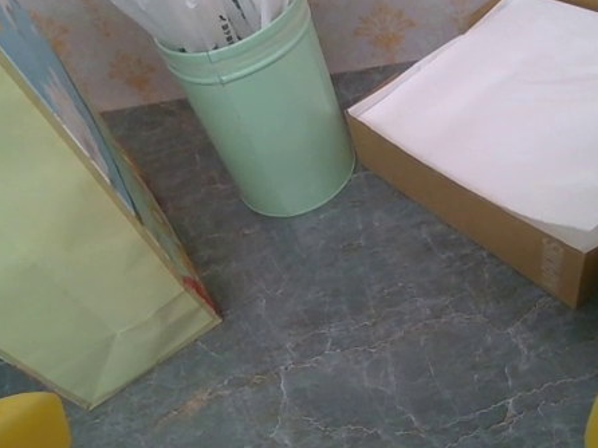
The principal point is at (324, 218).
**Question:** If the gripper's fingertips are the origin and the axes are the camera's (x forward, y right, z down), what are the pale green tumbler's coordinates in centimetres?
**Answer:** (24.6, -4.2, -11.4)

